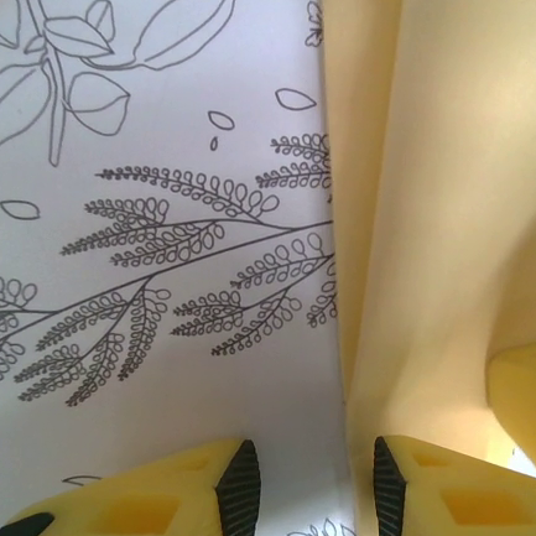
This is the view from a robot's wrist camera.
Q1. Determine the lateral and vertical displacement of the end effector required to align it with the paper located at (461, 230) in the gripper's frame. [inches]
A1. Move the gripper 1.1 inches right and 1.6 inches up.

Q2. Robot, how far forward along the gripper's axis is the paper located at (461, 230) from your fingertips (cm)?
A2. Roughly 1.4 centimetres.

